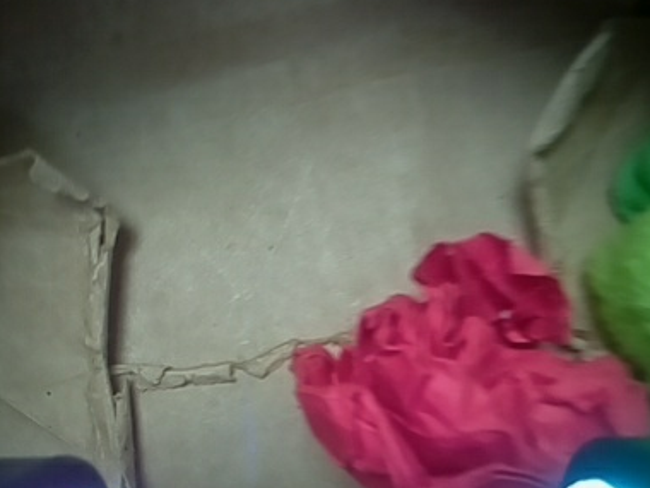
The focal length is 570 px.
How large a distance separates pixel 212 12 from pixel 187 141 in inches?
1.23

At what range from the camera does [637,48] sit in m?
0.136

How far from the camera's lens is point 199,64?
14.3 centimetres

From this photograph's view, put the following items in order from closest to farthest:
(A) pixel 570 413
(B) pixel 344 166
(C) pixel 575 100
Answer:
(A) pixel 570 413, (C) pixel 575 100, (B) pixel 344 166

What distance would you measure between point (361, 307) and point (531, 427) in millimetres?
52

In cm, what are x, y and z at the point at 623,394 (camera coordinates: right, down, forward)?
(5.0, 2.5, 9.2)

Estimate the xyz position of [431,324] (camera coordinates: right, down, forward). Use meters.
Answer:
(0.018, 0.014, 0.096)

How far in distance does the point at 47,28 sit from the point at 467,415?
12.5 centimetres

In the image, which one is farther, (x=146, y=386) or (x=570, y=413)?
(x=146, y=386)

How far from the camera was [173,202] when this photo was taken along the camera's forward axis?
0.139 meters

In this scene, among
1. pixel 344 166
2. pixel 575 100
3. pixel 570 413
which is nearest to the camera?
pixel 570 413

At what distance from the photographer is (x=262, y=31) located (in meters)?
0.143

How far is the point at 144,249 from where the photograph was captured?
5.37 inches

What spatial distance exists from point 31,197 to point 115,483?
0.069 meters

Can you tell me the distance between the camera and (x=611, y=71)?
133mm

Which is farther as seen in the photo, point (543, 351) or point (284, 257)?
point (284, 257)

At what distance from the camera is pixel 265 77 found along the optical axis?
0.144 m

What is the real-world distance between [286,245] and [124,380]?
0.162ft

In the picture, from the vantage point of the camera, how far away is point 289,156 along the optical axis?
0.142 metres

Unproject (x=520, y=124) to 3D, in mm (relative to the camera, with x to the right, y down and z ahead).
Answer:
(48, -30, 142)

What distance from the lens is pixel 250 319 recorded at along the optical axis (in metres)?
0.133

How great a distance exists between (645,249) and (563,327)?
2.2 cm

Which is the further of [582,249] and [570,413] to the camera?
[582,249]
